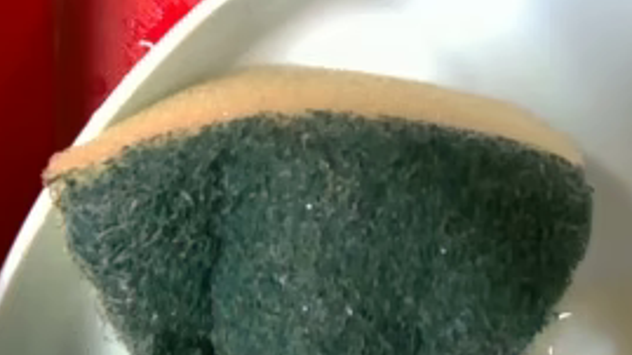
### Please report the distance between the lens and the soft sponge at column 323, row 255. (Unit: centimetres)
Roughly 8.4 centimetres from the viewpoint.

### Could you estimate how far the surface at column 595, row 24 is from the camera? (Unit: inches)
That's 4.3 inches.

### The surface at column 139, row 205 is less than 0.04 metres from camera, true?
nope

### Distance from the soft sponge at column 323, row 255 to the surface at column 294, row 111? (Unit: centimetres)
Around 1.6 centimetres, point to point.

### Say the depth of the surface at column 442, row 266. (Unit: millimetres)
Maybe 88 millimetres.

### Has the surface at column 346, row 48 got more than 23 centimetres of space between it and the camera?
nope

